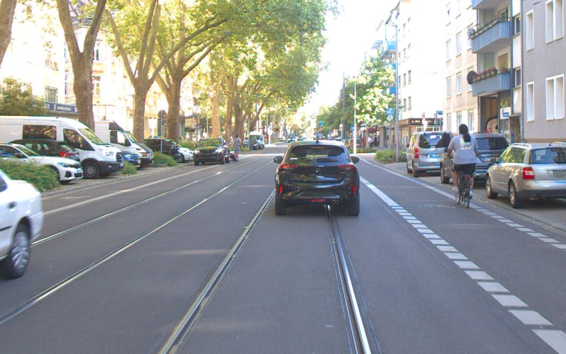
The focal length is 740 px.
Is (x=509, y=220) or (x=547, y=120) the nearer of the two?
(x=509, y=220)

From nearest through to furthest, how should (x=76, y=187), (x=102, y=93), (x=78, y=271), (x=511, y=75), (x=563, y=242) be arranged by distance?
(x=78, y=271)
(x=563, y=242)
(x=76, y=187)
(x=511, y=75)
(x=102, y=93)

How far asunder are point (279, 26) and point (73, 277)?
38.8 meters

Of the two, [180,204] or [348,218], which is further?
[180,204]

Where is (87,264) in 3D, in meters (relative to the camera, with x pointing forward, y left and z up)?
(9.46, 2.42, -1.03)

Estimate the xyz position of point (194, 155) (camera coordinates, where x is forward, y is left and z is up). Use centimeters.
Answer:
(5173, 613, 143)

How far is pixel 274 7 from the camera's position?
45587 mm

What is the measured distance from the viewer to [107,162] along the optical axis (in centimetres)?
3106

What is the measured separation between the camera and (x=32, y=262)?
8.83m

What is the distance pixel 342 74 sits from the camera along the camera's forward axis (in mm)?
78418

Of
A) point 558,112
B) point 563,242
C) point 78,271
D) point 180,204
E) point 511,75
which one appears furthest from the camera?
point 511,75

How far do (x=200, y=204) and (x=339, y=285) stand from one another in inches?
394

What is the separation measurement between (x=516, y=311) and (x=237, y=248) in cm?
476

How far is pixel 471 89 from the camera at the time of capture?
1984 inches

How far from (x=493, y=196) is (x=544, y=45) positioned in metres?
16.5

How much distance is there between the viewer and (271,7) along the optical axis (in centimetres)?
4556

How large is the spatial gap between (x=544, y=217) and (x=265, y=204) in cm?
632

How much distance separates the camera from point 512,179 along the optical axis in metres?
17.5

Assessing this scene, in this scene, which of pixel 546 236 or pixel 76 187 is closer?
pixel 546 236

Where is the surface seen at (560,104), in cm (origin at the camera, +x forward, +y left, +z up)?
(3201, -1224, 304)

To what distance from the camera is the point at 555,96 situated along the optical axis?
32.3 m

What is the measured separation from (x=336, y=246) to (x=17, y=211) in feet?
14.4

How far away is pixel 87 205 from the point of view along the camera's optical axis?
1821cm
